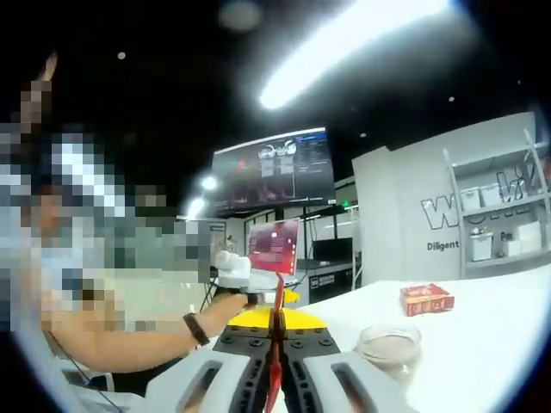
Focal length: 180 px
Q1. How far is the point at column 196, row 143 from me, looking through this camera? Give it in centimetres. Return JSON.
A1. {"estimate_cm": 258.3}

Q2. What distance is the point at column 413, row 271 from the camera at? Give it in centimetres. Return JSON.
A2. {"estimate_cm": 205.3}

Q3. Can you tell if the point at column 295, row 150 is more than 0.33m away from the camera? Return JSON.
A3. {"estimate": true}

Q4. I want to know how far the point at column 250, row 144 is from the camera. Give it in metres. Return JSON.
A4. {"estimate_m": 0.836}

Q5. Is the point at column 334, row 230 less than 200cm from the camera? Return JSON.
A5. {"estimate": false}

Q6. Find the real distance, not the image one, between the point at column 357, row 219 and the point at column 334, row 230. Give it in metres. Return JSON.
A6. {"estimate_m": 1.403}

